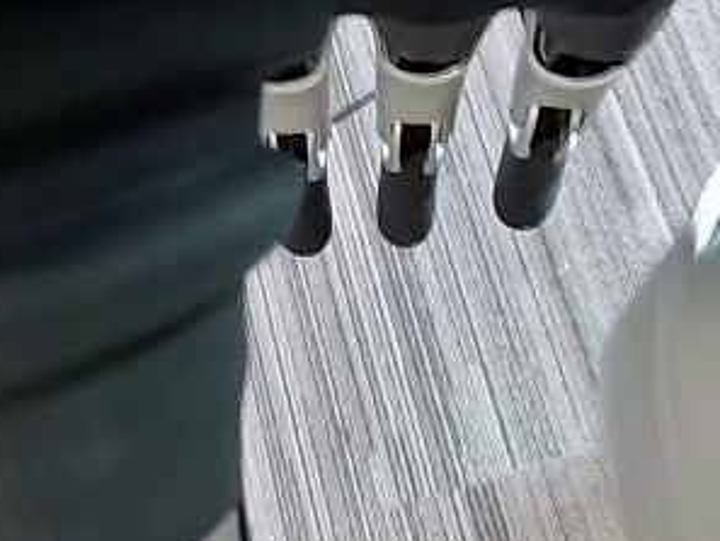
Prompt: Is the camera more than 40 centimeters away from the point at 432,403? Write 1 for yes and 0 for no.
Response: 1

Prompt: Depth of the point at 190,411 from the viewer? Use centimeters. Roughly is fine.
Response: 6 centimeters.

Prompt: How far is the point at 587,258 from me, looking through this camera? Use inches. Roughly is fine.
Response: 24 inches.

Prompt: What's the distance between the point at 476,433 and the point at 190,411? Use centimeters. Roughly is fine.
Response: 59 centimeters.

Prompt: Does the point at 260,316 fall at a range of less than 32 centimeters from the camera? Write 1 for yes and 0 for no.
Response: 0

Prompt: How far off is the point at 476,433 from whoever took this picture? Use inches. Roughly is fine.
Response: 25 inches.

